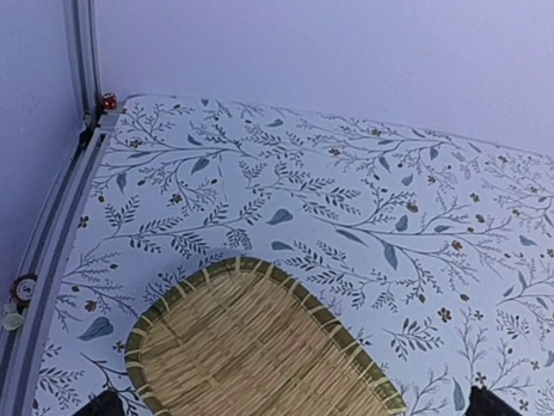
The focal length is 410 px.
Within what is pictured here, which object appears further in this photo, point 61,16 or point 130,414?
point 61,16

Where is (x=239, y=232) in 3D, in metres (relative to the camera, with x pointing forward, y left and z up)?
(0.428, 0.040, -0.026)

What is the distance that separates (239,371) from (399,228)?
0.256m

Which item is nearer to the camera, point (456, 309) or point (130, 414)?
point (130, 414)

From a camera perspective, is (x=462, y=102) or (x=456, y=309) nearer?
(x=456, y=309)

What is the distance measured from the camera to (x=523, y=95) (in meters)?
0.565

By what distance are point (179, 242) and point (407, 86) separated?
39.4cm

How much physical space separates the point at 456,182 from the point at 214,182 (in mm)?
341

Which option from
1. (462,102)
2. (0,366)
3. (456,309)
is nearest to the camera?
(0,366)

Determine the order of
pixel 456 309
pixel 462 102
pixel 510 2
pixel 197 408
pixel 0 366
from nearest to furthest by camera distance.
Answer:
1. pixel 197 408
2. pixel 0 366
3. pixel 456 309
4. pixel 510 2
5. pixel 462 102

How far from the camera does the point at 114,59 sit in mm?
512

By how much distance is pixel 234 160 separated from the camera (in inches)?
19.55

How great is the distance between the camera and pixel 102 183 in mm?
439

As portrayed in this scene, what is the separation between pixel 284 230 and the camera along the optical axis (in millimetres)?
440

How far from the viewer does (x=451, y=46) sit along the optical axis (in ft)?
1.669

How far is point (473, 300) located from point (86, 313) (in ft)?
1.328

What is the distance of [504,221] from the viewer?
51.2cm

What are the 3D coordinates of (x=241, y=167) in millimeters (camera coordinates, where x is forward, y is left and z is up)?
(491, 43, 48)

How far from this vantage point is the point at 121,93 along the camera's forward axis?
1.826ft

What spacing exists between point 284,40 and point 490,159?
0.383m

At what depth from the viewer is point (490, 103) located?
0.581 meters

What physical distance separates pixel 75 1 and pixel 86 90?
132 mm

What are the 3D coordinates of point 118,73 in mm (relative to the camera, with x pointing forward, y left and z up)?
(531, 226, 191)
